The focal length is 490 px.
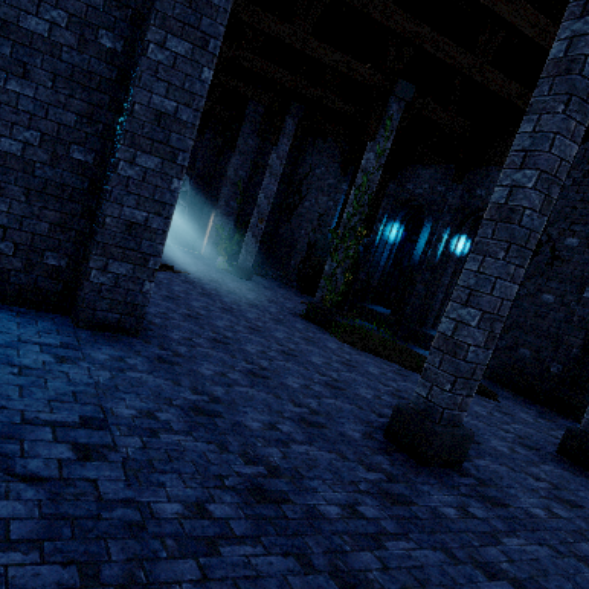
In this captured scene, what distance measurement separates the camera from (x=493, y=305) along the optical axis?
19.8 feet

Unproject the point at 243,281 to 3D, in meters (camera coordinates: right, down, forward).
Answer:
(-2.12, -0.48, 19.06)

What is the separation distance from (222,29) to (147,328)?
456 centimetres

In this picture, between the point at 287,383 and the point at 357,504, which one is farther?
the point at 287,383

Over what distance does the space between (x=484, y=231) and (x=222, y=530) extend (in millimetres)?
4561

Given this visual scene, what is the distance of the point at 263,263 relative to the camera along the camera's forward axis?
2566 cm

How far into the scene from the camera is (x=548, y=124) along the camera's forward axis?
5.83 m

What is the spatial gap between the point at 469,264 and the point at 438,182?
1197 cm

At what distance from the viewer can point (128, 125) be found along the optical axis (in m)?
6.35

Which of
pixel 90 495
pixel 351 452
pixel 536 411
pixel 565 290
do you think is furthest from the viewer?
pixel 565 290

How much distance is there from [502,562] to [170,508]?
296 cm

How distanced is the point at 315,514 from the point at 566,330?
11.1m

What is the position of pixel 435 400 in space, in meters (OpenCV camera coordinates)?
(1.64, 1.29, 6.16)

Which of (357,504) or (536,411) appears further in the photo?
(536,411)

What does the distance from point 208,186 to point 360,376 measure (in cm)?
1878

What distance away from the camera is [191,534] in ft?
10.5

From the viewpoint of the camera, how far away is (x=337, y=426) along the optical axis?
6378mm

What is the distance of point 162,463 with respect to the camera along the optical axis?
155 inches

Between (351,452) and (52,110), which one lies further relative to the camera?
(52,110)

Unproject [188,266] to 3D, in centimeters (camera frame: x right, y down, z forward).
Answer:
(-413, -105, 1823)

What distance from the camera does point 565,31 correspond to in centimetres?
593

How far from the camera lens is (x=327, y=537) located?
3.79 m

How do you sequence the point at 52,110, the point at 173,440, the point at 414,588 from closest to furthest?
the point at 414,588 → the point at 173,440 → the point at 52,110
